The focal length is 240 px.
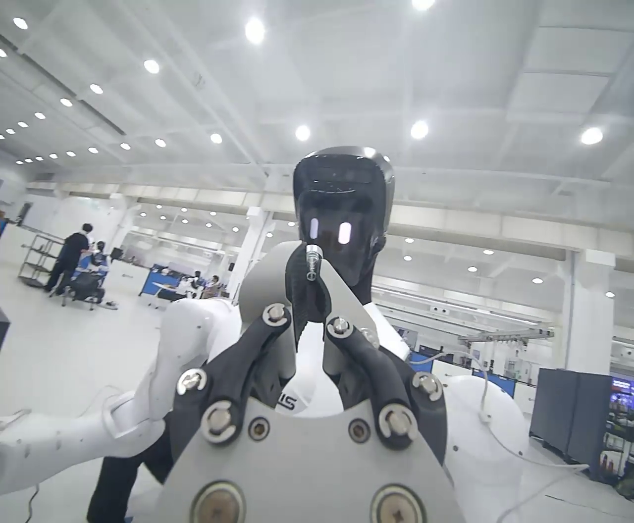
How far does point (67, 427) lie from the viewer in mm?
363

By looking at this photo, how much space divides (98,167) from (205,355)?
8.26 meters

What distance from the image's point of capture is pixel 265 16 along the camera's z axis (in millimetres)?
2159

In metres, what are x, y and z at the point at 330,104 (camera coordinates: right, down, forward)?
(0.271, -2.048, 2.971)

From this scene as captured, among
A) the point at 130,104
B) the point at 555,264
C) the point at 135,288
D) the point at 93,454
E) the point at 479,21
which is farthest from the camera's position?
the point at 135,288

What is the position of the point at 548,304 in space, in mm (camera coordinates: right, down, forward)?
(5307, 889, 4911)

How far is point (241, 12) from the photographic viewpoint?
2167mm

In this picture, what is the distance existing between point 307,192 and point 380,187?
11.0 cm

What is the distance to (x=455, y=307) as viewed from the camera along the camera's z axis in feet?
18.22

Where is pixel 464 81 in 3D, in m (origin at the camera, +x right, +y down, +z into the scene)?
(1.618, -1.909, 2.316)

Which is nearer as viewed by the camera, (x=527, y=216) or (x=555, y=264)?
(x=527, y=216)

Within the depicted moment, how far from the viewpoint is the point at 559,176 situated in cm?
291.5

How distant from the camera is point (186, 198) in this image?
6.17 meters

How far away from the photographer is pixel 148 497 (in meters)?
1.17

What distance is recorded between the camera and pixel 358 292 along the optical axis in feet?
1.35

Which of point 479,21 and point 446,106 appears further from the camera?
point 446,106

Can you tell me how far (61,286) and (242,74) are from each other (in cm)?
475.7

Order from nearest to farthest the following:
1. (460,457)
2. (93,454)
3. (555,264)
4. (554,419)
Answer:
(460,457)
(93,454)
(554,419)
(555,264)

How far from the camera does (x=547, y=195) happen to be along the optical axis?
332.1 cm

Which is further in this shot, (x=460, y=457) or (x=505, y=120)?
(x=505, y=120)

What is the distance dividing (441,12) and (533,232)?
11.969ft

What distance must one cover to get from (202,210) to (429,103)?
5.68 m

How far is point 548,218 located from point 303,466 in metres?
5.46
